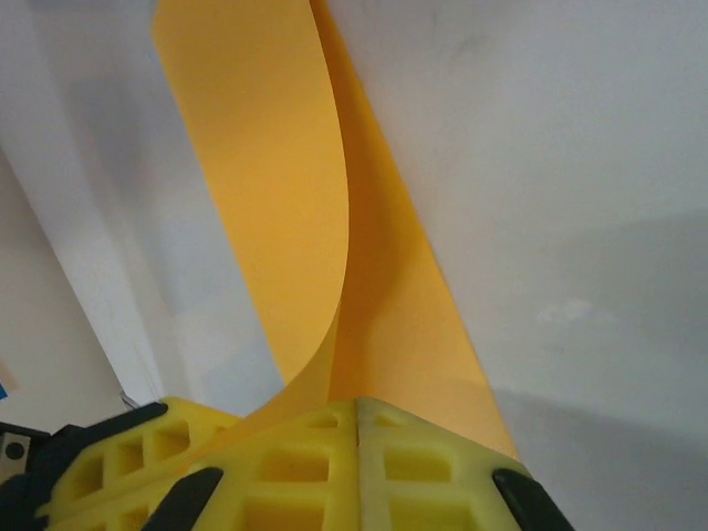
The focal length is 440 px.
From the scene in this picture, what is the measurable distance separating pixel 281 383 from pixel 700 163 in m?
0.202

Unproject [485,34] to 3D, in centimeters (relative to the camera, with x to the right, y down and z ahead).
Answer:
(2.8, -4.8, 8.9)

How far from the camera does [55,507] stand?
0.114 metres

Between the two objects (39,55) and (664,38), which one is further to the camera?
(39,55)

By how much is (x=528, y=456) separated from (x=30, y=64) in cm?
42.6

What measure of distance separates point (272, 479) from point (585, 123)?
86 millimetres

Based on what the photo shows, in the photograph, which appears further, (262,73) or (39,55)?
(39,55)

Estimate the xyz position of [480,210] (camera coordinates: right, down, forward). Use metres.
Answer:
(0.032, -0.013, 0.106)

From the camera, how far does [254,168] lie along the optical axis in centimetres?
16.8

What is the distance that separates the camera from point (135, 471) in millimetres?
118

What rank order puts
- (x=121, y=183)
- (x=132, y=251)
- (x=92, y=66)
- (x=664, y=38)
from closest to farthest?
(x=664, y=38), (x=92, y=66), (x=121, y=183), (x=132, y=251)

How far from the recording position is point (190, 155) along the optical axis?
0.204 metres

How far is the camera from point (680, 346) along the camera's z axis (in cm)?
8.6

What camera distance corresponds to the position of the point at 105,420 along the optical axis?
0.130 metres

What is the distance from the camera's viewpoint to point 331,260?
0.155 meters

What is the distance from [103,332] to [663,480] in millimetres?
651

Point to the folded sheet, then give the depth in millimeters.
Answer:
[278, 199], 165 millimeters

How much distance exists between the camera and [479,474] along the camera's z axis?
0.062 meters
